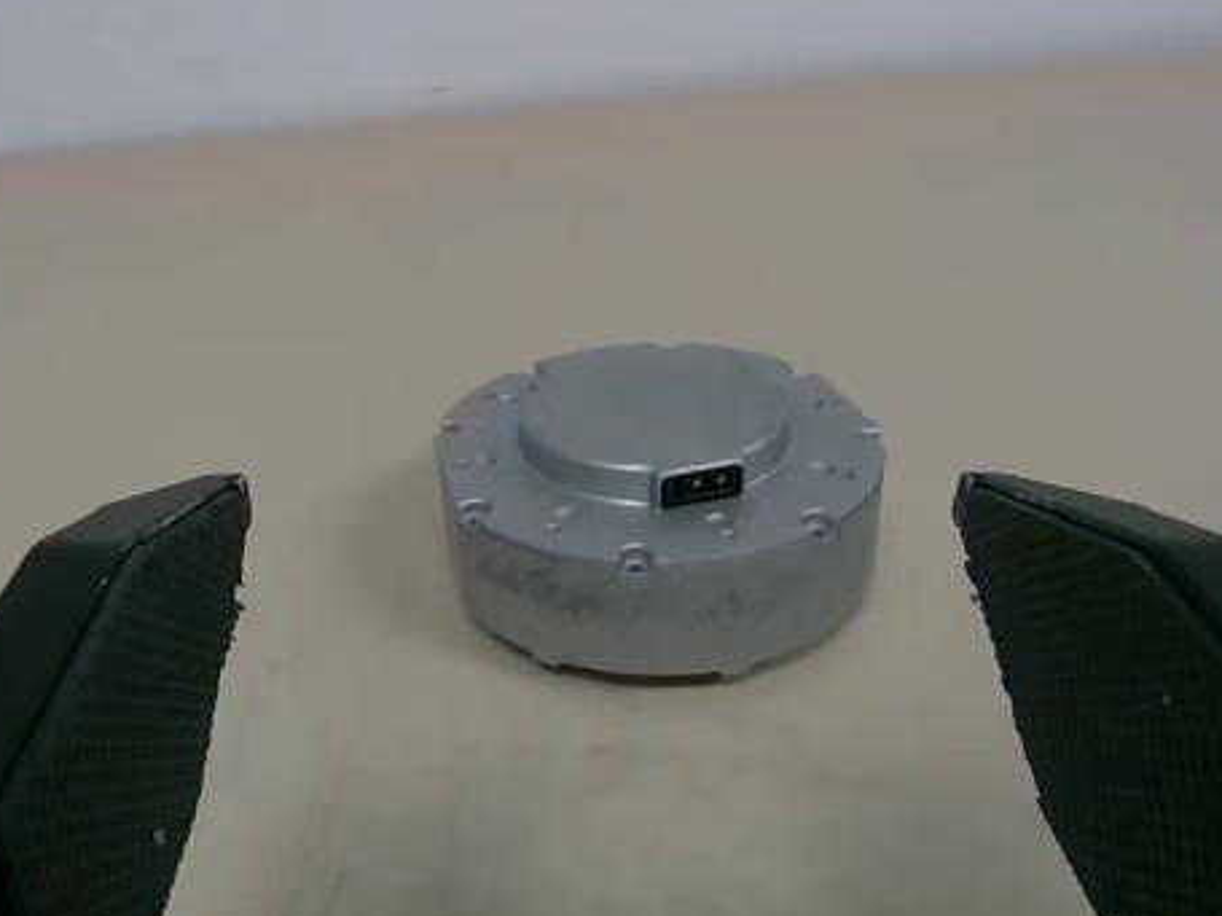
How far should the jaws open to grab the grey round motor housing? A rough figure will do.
0.08 m

